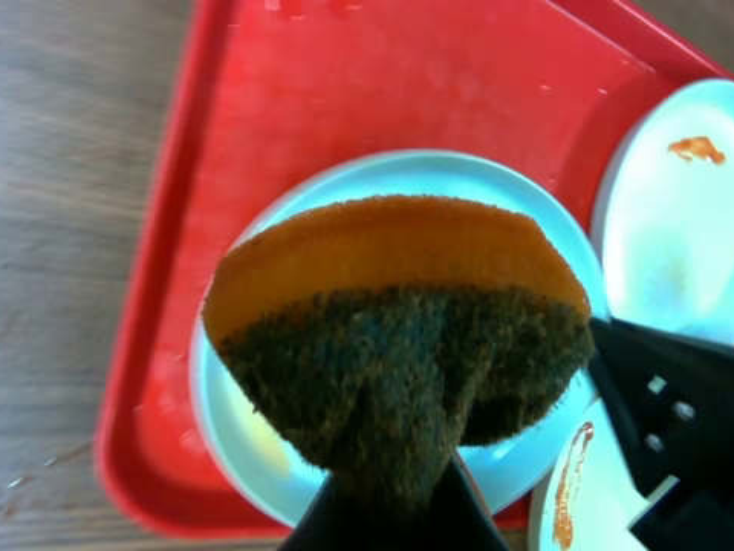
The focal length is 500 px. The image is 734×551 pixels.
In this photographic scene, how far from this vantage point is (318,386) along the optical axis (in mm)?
66

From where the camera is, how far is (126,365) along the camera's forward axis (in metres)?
0.206

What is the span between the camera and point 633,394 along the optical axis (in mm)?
212

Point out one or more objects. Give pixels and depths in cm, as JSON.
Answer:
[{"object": "sponge", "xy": [399, 291], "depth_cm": 6.1}]

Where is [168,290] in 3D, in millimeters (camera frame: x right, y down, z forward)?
(-80, 6, 208)

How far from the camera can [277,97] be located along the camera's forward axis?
0.691 ft

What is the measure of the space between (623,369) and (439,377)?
18.6 cm

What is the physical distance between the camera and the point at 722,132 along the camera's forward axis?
11.89 inches

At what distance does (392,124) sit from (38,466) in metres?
0.205

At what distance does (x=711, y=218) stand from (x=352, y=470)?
35.0 cm

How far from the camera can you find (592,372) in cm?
22.9

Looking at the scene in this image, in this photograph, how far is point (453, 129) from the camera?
0.796 ft

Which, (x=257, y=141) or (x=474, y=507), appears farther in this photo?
(x=257, y=141)

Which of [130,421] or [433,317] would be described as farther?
[130,421]

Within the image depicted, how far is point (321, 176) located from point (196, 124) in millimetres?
53

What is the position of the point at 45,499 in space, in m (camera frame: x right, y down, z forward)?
(-0.129, 0.090, 0.206)

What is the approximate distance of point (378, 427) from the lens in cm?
6.5

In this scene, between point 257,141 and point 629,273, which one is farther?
point 629,273
